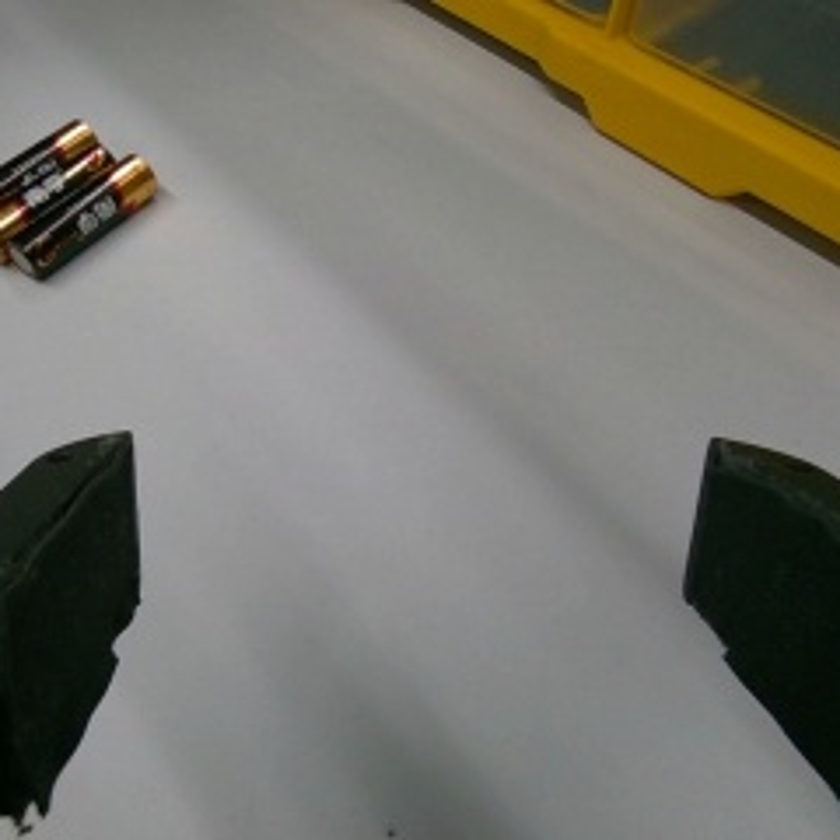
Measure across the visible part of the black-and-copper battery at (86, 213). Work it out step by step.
Actual size: about 5.0 cm
Opposite edges: (19, 264), (148, 167)
Size in pixels = sqrt((148 - 19)^2 + (264 - 167)^2) = 161 px
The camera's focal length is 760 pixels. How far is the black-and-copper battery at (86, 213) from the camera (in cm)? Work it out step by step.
Distance from the camera = focal length * actual size / size in pixels = 760 * 5.0 / 161 = 23.6 cm
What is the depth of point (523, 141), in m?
0.257
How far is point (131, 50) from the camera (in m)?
0.300
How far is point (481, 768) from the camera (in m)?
0.146
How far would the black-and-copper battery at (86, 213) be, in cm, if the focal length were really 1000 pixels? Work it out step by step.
Distance from the camera = focal length * actual size / size in pixels = 1000 * 5.0 / 161 = 31.1 cm
